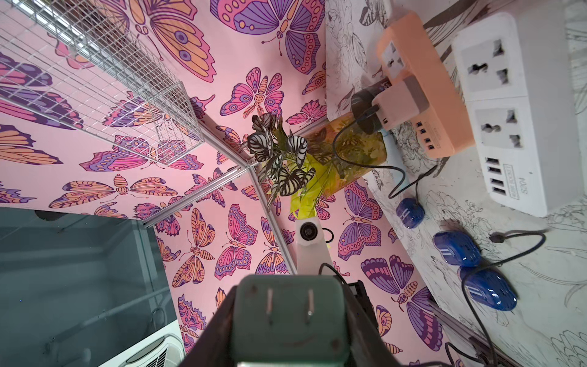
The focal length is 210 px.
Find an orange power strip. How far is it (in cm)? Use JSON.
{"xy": [429, 79], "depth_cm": 22.9}
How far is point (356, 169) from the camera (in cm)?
47.5
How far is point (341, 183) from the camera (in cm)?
48.4
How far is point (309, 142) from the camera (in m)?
0.486
